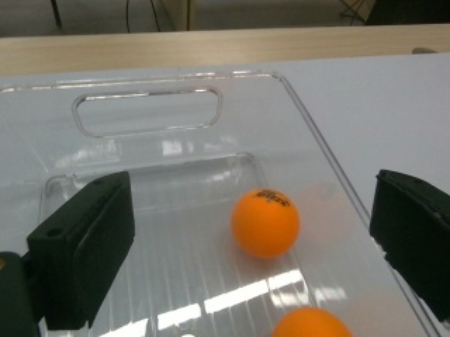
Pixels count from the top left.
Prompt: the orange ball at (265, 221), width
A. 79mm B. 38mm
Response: B. 38mm

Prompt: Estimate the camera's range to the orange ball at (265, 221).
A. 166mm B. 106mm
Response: A. 166mm

